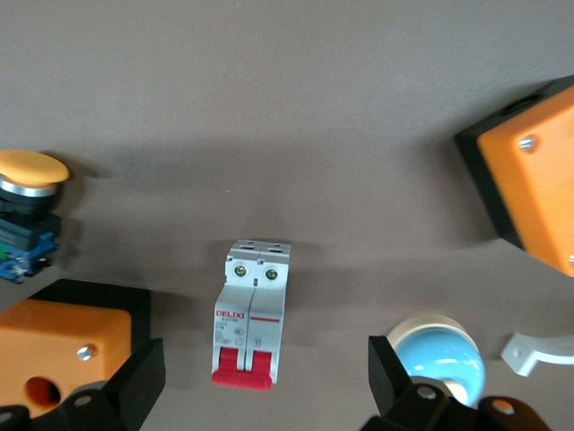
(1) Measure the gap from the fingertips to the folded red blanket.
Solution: This image doesn't seem to have a folded red blanket in it.
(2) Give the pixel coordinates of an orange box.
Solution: 64,346
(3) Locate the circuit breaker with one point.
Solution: 252,313
